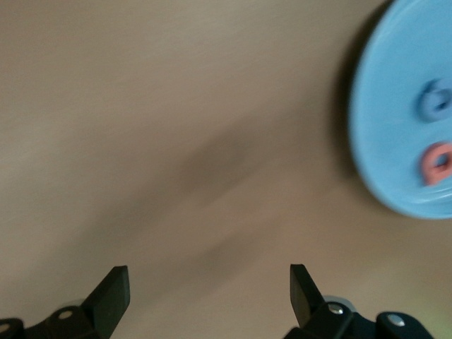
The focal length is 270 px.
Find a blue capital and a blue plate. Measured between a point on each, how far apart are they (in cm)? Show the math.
Blue capital: pixel (432, 99), depth: about 21.6 cm
Blue plate: pixel (395, 119), depth: about 21.9 cm
Difference across the image: about 3.2 cm
Depth difference = 21.9 - 21.6 = 0.3 cm
Total distance = sqrt(difference across the image^2 + depth difference^2) = sqrt(3.2^2 + 0.3^2) = 3.2 cm
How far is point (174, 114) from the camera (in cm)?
19.7
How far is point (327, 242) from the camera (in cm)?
25.0
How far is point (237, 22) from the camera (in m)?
0.185
